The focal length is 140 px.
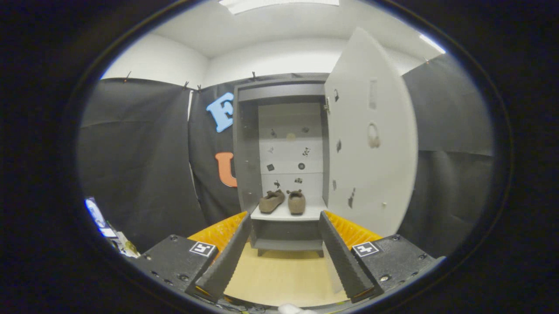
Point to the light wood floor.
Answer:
[279,274]

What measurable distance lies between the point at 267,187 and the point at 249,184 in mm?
218

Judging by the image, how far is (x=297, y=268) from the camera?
0.524 m

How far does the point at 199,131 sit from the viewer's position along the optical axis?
3.410ft

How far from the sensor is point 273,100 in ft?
1.965

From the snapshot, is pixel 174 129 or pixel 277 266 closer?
pixel 277 266

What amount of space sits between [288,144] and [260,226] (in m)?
0.568

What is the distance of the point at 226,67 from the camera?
1087mm

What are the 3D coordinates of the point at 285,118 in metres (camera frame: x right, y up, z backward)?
(0.009, 0.287, -0.780)

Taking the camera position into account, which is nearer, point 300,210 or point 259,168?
point 300,210

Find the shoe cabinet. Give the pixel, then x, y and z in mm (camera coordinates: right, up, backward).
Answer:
[279,93], at (-16, 312, -505)

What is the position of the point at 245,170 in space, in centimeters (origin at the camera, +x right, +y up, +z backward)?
(-16.3, -3.7, -58.7)

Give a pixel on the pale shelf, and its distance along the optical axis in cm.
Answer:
[284, 214], 59.8 cm

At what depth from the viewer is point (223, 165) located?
1041 mm

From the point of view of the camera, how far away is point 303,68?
97.6 centimetres

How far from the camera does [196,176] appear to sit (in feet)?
3.520

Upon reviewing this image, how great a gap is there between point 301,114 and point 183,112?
3.321 feet

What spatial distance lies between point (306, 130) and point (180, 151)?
3.268 feet

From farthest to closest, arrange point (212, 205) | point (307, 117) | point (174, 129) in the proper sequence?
point (212, 205) > point (174, 129) > point (307, 117)

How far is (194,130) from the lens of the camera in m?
1.034
